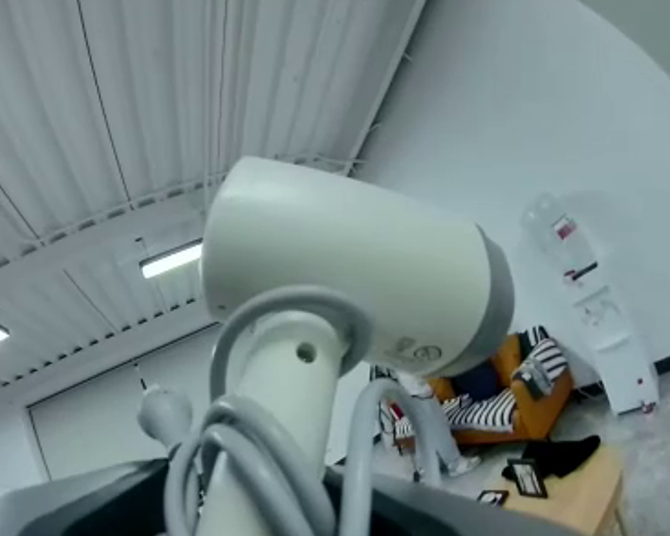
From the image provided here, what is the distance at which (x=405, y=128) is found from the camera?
2242 millimetres

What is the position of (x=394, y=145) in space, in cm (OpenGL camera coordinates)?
(52.0, 101.5, -237.3)

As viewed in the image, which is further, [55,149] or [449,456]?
[449,456]

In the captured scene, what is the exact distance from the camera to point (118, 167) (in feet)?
4.356

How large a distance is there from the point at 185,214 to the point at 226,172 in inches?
18.53

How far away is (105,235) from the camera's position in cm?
144.3

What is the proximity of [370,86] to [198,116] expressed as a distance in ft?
4.359

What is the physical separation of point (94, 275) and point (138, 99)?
148.6cm

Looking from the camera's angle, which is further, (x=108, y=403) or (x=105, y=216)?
(x=108, y=403)

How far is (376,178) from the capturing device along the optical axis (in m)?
2.618

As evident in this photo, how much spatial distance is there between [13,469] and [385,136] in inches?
206.75

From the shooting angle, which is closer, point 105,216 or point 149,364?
point 105,216

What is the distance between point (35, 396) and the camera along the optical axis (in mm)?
1726

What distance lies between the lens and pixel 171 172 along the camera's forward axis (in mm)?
1658

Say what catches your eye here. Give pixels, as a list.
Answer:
- hair dryer [350, 280]

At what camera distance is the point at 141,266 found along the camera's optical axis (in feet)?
5.317

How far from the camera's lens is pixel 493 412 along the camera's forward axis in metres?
1.599

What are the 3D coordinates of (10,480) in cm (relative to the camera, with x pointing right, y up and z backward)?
(-347.8, -225.7, -101.3)
